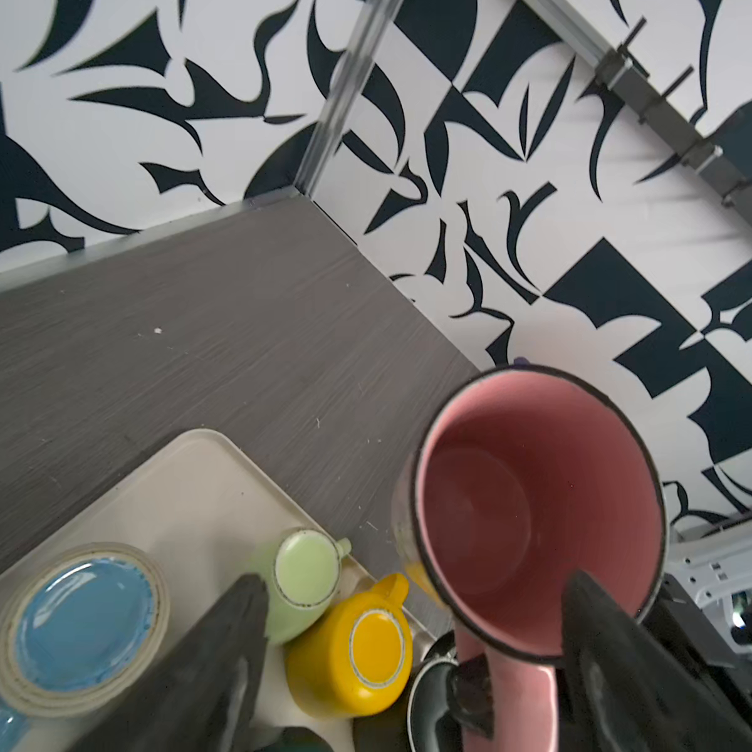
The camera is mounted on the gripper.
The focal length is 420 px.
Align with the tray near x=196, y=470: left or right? Left for the tray near x=196, y=470.
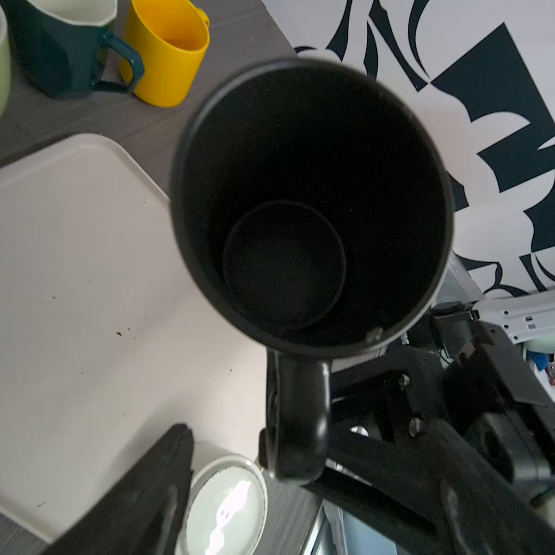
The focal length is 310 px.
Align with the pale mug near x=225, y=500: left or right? Left for the pale mug near x=225, y=500.
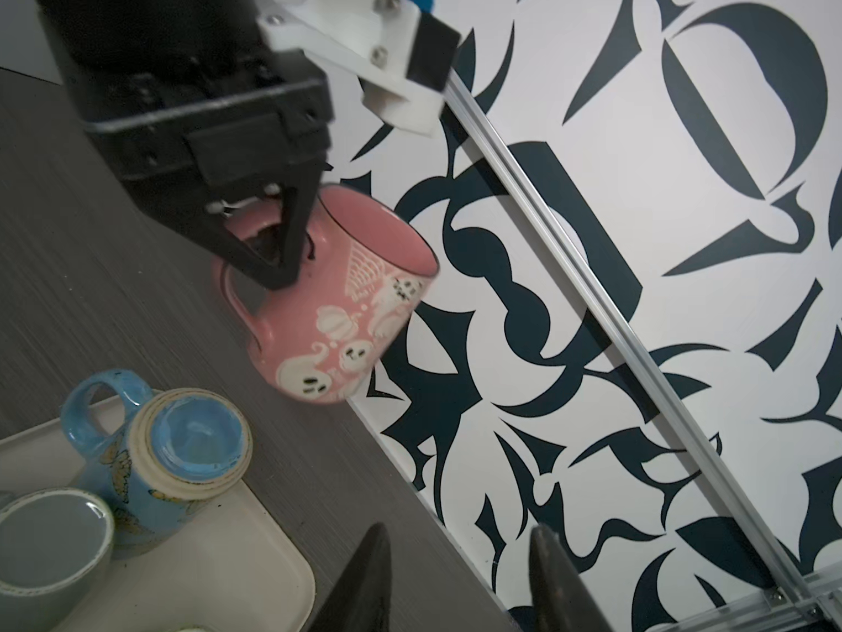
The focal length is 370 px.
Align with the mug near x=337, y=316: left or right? Left for the mug near x=337, y=316.
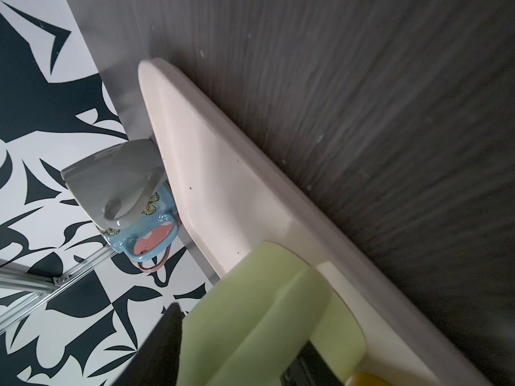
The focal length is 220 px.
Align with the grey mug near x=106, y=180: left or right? Left for the grey mug near x=106, y=180.
